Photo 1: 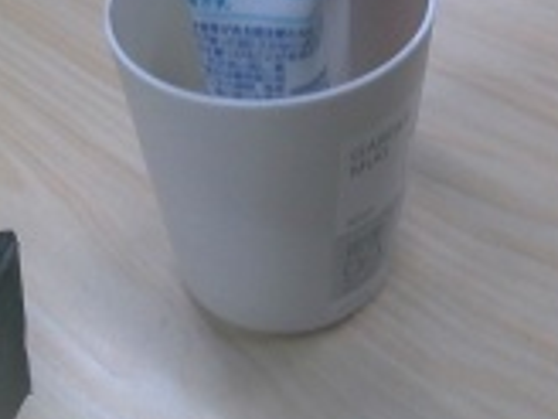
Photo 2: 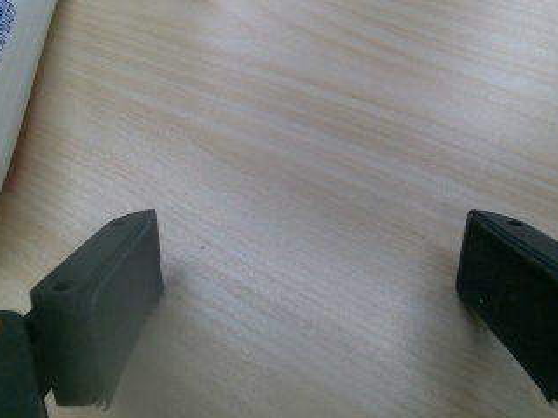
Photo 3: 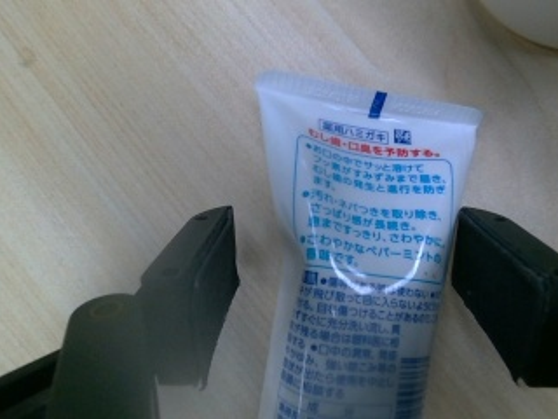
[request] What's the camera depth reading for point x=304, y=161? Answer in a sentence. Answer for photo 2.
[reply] The camera sees point x=304, y=161 at a depth of 0.125 meters.
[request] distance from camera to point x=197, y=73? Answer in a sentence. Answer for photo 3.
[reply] Seen from the camera, point x=197, y=73 lies at a depth of 0.119 meters.
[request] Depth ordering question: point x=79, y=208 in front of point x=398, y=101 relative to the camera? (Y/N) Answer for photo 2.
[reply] Y.
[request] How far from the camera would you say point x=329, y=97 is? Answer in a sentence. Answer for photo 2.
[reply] From where the picture was taken, point x=329, y=97 is about 0.139 meters away.
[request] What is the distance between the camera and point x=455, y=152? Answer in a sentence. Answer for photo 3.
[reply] The camera is separated from point x=455, y=152 by 0.098 meters.
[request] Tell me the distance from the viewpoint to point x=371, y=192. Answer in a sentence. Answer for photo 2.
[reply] Point x=371, y=192 appears at a camera distance of 0.122 meters.
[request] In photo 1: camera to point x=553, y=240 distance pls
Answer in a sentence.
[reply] The photo places point x=553, y=240 at a depth of 0.244 meters.
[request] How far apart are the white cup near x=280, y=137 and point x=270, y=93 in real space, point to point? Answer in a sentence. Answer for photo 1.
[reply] In the real scene, the white cup near x=280, y=137 and point x=270, y=93 are separated by 0.012 meters, point to point.
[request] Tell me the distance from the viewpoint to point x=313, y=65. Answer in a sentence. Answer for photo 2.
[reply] Point x=313, y=65 lies at roughly 0.145 meters from the camera.
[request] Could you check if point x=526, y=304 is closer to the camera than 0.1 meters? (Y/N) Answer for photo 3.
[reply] Y.
